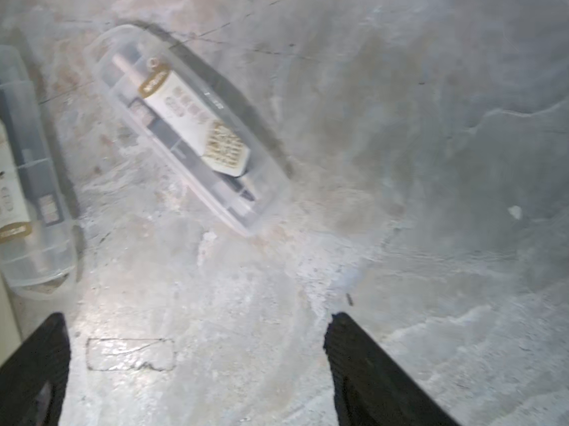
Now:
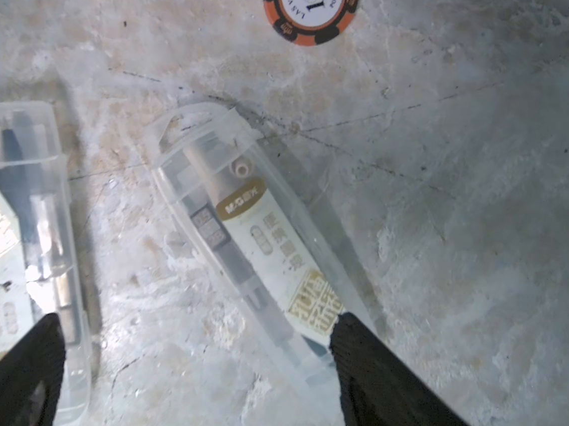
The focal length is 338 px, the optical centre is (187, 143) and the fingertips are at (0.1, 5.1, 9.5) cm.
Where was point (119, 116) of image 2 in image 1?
[67, 52]
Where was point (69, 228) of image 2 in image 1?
[42, 132]
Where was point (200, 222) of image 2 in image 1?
[134, 110]
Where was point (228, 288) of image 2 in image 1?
[164, 155]
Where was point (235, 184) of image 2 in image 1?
[150, 72]
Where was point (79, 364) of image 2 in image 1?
[64, 237]
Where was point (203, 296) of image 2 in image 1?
[151, 172]
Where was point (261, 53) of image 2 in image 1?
out of view
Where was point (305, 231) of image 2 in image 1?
[210, 100]
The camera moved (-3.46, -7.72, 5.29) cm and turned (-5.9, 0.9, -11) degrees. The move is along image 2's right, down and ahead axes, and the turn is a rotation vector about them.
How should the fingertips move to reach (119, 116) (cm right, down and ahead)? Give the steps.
Same point in image 1: (67, 52)
Lens distortion: small
With the camera's turn undone = (67, 52) rotated by (5.9, -0.9, 11) degrees = (80, -10)
Parallax in y = -10 − 116 = -126 px
Pixels from centre = -10 − 143 = -153 px
Depth = (focal length × move down − pixels from centre × move ahead) / parallax = (338 × (-7.72) − (-153) × 5.29) / (-126) = (-2609.36 − (-809.37)) / (-126) = -1799.99 / (-126) = 14.3 cm
Right of the camera = (x − centre x) × depth / focal length = (119 − 187) × 14.3 / 338 = -2.9 cm
Down from the camera = (y − centre y) × depth / focal length = (116 − 143) × 14.3 / 338 = -1.1 cm
From the fingertips = (right, down, depth) − fingertips = (-2.9, -1.1, 14.3) − (0.1, 5.1, 9.5) = (-3.0, -6.2, 4.8) cm
Between the fingers? no
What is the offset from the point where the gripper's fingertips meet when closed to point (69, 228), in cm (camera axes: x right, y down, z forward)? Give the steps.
Same point in image 1: (42, 132)
Lens distortion: small
With the camera's turn undone = (42, 132) rotated by (5.9, -0.9, 11) degrees = (42, 68)
Parallax in y = 68 − 228 = -160 px
Pixels from centre = 68 − 143 = -75 px
Depth = (focal length × move down − pixels from centre × move ahead) / parallax = (338 × (-7.72) − (-75) × 5.29) / (-160) = (-2609.36 − (-396.75)) / (-160) = -2212.61 / (-160) = 13.8 cm
Right of the camera ≈ -4.8 cm
Down from the camera ≈ 3.3 cm
From the fingertips = (right, down, depth) − fingertips = (-4.8, 3.3, 13.8) − (0.1, 5.1, 9.5) = (-4.9, -1.8, 4.3) cm
Between the fingers? no
